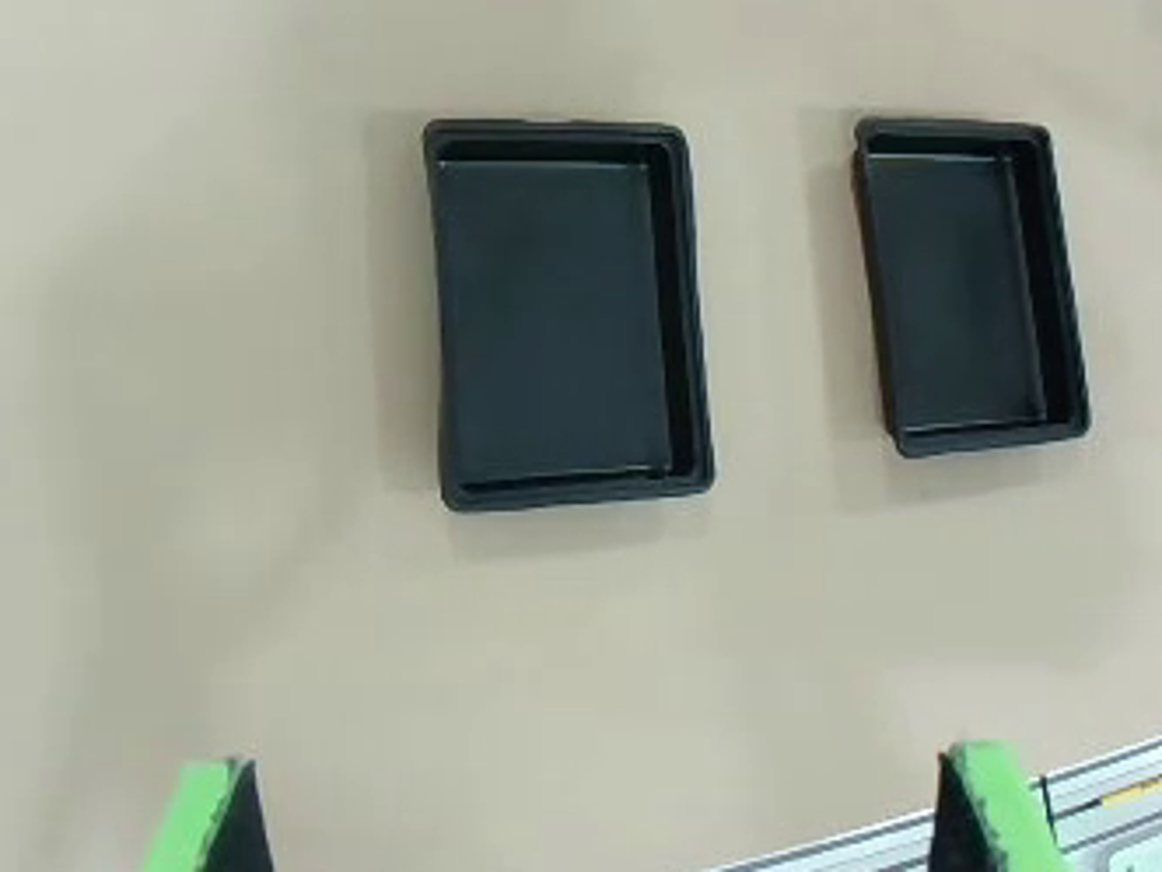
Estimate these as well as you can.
If you measured the tray at column 565, row 218 with a tape, what would you get along its longest side, in m?

about 0.191 metres

In this picture, how far from the camera is the tray at column 565, row 218, in m?

about 0.648 metres

Is the tray at column 565, row 218's width under 0.3 metres?

yes

